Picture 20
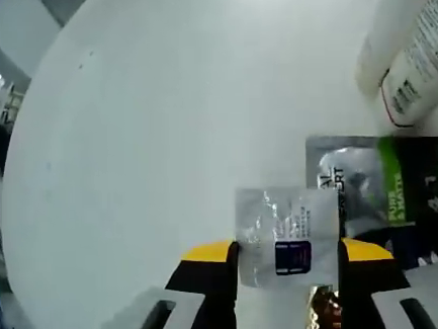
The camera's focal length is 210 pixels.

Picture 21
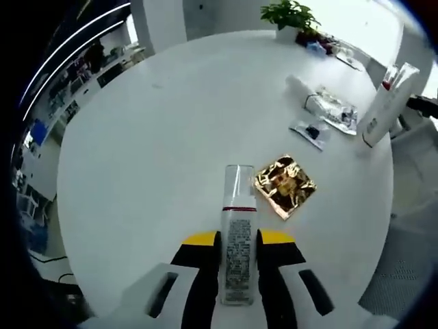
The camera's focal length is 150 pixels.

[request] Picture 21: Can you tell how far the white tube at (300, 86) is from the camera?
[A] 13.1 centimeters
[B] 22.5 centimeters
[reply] B
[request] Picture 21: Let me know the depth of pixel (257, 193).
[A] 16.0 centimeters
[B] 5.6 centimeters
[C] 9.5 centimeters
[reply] A
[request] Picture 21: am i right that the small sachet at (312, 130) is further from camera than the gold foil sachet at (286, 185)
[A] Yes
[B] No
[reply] A
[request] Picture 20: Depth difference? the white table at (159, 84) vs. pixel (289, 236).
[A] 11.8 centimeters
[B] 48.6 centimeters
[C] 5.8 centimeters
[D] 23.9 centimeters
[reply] A
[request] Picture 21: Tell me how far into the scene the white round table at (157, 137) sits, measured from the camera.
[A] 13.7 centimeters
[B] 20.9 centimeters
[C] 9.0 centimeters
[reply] B
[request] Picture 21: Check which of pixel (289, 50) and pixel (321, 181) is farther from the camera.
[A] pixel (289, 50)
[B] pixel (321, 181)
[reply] A
